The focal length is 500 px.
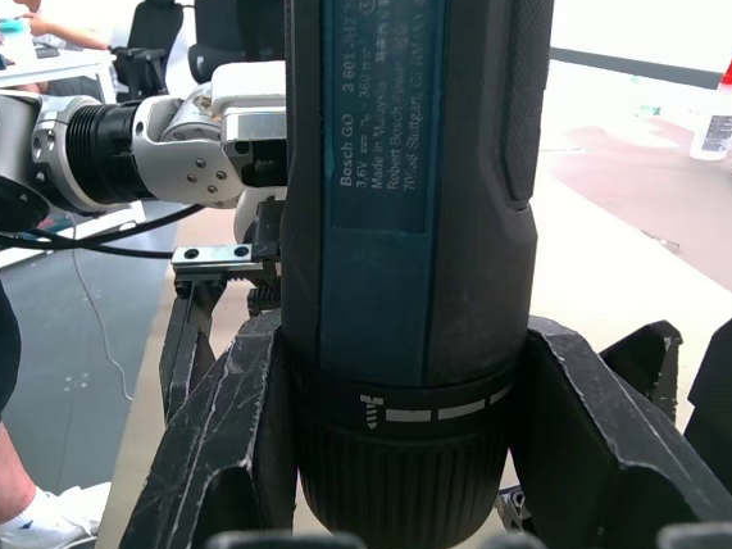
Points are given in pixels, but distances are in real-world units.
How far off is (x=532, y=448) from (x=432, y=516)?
19mm

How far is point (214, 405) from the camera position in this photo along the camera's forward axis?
6.5 cm

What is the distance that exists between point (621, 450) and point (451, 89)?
0.047 m

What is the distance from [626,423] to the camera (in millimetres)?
61

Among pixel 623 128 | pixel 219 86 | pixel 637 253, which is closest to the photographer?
pixel 219 86

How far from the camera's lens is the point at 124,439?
0.786 ft

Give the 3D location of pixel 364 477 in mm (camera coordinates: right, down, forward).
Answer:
(0, 31, 77)

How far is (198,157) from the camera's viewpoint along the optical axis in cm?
25.2

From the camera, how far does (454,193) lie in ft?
0.207

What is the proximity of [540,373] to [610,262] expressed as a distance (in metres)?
0.335

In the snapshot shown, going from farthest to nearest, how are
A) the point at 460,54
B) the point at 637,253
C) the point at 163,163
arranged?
the point at 637,253 → the point at 163,163 → the point at 460,54

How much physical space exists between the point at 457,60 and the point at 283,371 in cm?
5.0

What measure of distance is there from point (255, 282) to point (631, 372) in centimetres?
14.0

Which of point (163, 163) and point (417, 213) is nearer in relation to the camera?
point (417, 213)

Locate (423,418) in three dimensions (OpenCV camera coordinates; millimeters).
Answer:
(8, 20, 71)

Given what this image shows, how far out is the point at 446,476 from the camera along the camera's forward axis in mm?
76

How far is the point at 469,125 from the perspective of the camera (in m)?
0.061

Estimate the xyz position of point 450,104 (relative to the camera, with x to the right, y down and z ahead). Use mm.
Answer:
(10, -21, 61)

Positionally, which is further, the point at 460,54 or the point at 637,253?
the point at 637,253

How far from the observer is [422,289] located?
0.217 feet

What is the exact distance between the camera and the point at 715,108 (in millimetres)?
535

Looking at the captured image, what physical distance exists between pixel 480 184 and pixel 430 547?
6.1 cm

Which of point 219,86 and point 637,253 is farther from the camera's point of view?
point 637,253
